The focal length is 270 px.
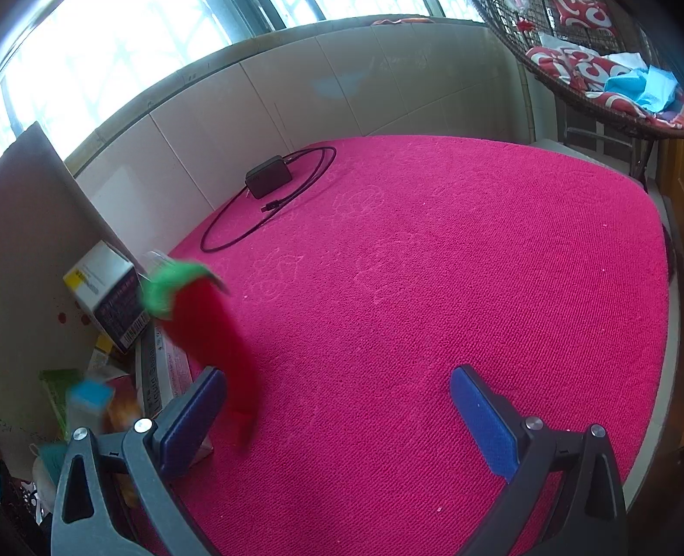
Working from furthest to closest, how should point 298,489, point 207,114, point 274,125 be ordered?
point 274,125 > point 207,114 > point 298,489

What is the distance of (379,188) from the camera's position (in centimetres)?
26.7

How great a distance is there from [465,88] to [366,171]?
38.02 inches

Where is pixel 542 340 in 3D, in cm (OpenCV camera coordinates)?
(10.2, 3.0, 10.5)

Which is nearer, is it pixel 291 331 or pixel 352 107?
pixel 291 331

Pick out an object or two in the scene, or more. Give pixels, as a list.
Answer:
- black charger cable (272,200)
- chili toy (203,325)

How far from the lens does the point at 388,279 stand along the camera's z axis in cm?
17.7

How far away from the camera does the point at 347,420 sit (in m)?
0.121

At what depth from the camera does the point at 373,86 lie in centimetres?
57.9

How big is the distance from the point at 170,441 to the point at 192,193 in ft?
1.601

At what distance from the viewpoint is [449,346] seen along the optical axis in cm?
12.8

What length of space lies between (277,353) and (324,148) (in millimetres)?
384

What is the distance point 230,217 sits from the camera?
39.4 cm

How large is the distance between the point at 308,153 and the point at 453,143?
28.6 cm

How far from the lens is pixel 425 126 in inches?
29.33

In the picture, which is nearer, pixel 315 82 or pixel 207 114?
pixel 207 114

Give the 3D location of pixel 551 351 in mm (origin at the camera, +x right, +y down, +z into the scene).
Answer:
(104, 35, 98)

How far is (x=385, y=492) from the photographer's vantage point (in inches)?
3.48
